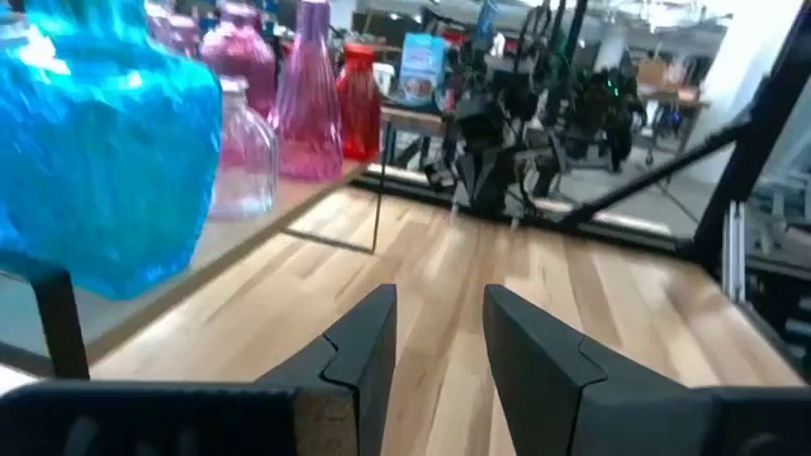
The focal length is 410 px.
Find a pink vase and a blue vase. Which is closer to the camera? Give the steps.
Pink vase: pixel (306, 119), depth ≈ 33.6 cm
Blue vase: pixel (110, 103), depth ≈ 13.5 cm
Comparison: 13.5 < 33.6
Answer: blue vase
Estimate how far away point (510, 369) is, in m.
0.09
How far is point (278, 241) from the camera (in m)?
0.55
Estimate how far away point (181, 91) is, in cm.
15.8
